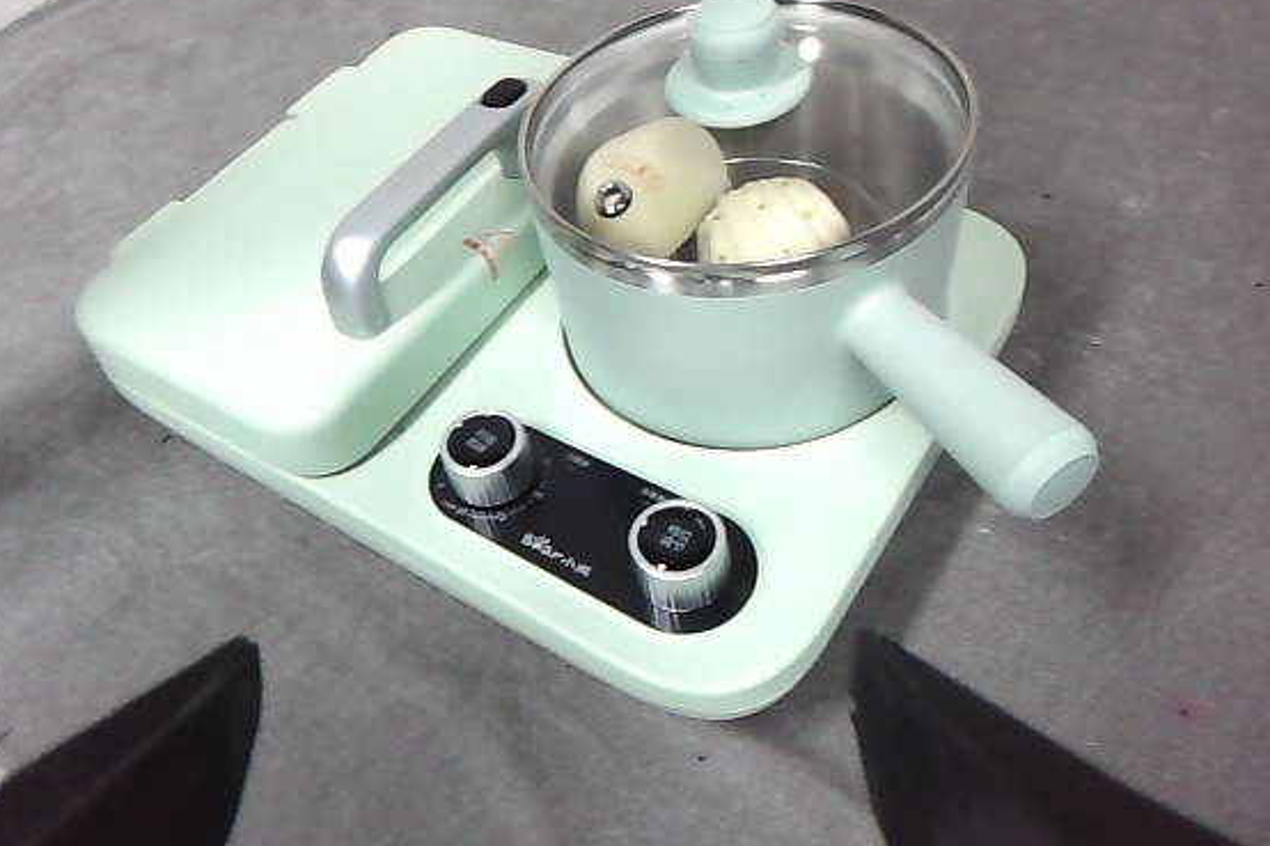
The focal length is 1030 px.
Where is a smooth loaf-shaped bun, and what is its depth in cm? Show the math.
Location: (652, 182)
Endpoints: (600, 146), (697, 218)
Apparent size = sqrt((697 - 600)^2 + (218 - 146)^2) = 121 px
Actual size: about 4.5 cm
Depth = focal length * actual size / apparent size = 1030 * 4.5 / 121 = 38.3 cm
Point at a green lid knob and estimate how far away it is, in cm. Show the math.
Location: (737, 79)
Endpoints: (698, 6), (758, 122)
Apparent size = sqrt((758 - 698)^2 + (122 - 6)^2) = 131 px
Actual size: about 4.1 cm
Depth = focal length * actual size / apparent size = 1030 * 4.1 / 131 = 32.2 cm
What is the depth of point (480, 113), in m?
0.425
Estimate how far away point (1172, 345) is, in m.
0.446
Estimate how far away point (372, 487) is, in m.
0.400
